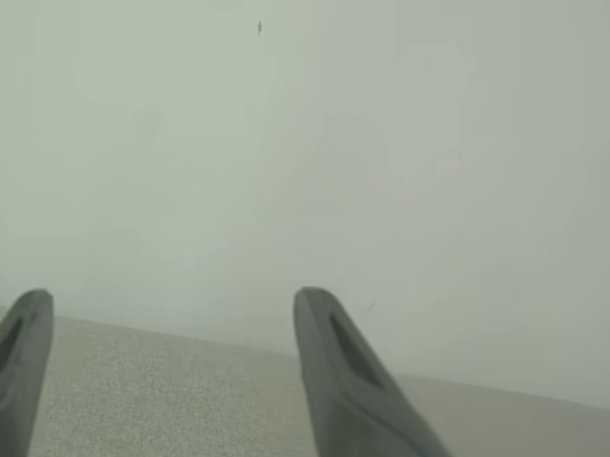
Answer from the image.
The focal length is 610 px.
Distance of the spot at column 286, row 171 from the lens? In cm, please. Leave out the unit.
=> 60.9
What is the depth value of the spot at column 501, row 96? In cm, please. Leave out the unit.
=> 63.7
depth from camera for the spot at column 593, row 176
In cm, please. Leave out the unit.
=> 68.1
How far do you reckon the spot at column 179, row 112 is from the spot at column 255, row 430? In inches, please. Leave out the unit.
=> 12.8
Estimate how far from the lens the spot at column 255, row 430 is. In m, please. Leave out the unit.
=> 0.360
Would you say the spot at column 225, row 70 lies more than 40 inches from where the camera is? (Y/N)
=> N
